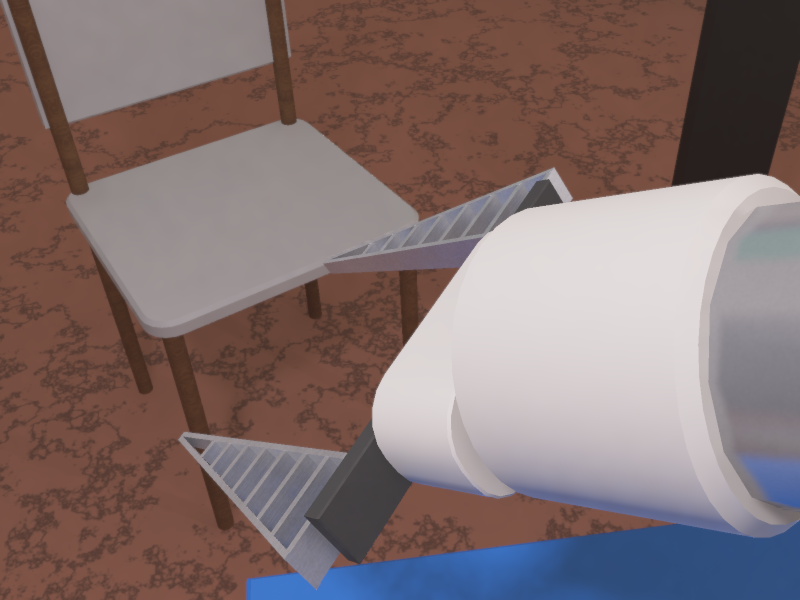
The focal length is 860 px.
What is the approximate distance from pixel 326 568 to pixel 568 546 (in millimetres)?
164

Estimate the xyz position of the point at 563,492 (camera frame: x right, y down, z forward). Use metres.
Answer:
(0.036, 0.043, 0.189)

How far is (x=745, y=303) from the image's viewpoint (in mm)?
149

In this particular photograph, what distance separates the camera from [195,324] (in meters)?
1.143

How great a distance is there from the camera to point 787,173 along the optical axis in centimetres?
218.0

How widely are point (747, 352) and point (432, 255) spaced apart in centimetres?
15.7

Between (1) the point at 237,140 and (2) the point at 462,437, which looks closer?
(2) the point at 462,437

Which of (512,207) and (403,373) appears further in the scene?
(512,207)

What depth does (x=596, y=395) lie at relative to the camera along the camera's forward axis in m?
0.164

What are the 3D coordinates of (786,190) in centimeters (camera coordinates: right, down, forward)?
(7.9, -2.2, 17.6)

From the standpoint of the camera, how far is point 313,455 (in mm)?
235

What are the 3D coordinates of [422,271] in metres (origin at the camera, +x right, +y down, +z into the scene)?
(0.051, -0.064, 1.930)

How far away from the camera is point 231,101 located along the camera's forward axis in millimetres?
2612

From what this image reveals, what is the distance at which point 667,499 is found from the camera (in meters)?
0.166

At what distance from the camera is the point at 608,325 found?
0.162m

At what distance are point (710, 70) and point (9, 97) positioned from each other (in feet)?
7.105

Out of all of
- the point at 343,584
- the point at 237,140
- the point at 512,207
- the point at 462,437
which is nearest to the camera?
the point at 462,437

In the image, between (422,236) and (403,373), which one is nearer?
(403,373)

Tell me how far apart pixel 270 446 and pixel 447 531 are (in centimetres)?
120.0

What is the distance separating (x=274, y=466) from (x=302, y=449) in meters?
0.010

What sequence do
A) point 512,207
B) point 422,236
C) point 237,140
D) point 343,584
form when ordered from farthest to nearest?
1. point 237,140
2. point 343,584
3. point 422,236
4. point 512,207

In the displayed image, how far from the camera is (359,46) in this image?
9.465ft

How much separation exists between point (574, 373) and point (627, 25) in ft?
9.894
